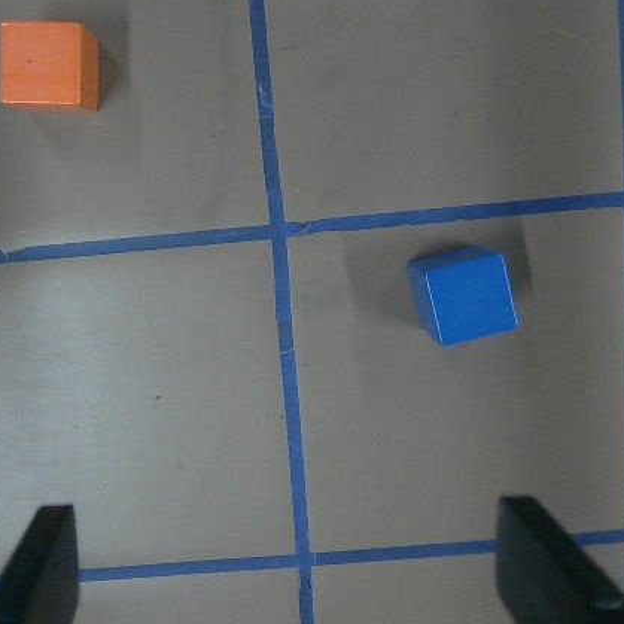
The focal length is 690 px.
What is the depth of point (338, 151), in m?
0.463
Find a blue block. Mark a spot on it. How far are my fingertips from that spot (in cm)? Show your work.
Where the fingertips would meet: pixel (283, 520), depth ≈ 16.0 cm
Blue block: pixel (460, 285), depth ≈ 42.2 cm
Forward = object depth - fingertip depth = 42.2 - 16.0 = 26.2 cm
Right of the fingertips ≈ 12.7 cm
Down from the fingertips ≈ -4.6 cm
Distance = sqrt(forward^2 + right^2 + down^2) = sqrt(26.2^2 + 12.7^2 + (-4.6)^2) = 29.5 cm
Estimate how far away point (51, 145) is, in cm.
46.7
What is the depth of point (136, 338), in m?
0.482
